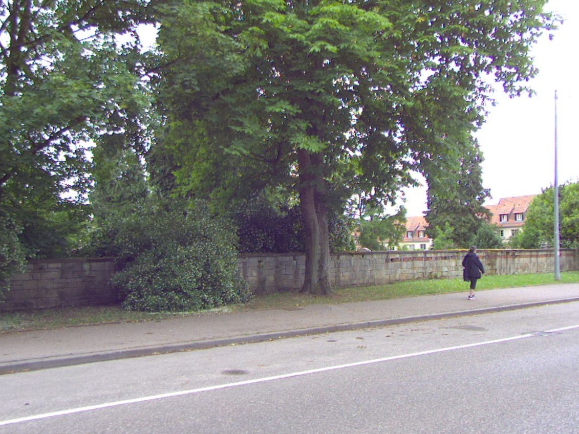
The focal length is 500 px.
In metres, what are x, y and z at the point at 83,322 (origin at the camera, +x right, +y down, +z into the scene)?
(-4.22, 2.08, 9.78)

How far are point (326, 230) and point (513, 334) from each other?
33.0ft

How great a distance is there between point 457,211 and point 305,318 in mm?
54465

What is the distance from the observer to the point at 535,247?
30.9 meters

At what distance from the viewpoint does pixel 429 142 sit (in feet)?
58.6

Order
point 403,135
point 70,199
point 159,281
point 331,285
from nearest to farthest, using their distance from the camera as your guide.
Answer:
point 159,281, point 70,199, point 331,285, point 403,135

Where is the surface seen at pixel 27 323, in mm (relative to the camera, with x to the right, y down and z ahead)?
(-5265, 2058, 9457)

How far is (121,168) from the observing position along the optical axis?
191 ft

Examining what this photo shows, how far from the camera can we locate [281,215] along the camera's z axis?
60.8 ft

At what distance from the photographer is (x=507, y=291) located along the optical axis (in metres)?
17.6

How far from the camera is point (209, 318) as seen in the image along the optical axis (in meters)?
10.7

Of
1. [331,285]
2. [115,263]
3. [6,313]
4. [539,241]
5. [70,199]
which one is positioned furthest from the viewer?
[539,241]

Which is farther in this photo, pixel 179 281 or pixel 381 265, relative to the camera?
pixel 381 265

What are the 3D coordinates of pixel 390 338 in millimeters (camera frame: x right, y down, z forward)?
(1775, 2091, 9302)

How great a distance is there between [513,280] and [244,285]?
1251 centimetres

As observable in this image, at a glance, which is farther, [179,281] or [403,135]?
[403,135]

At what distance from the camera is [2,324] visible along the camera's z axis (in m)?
9.25

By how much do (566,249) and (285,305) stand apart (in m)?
26.8

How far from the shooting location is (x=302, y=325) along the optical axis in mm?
10209

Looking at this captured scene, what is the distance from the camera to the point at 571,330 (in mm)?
10190

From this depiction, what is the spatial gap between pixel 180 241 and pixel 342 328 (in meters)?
5.18

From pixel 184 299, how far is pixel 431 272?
14.5 meters

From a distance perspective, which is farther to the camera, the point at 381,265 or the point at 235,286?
the point at 381,265
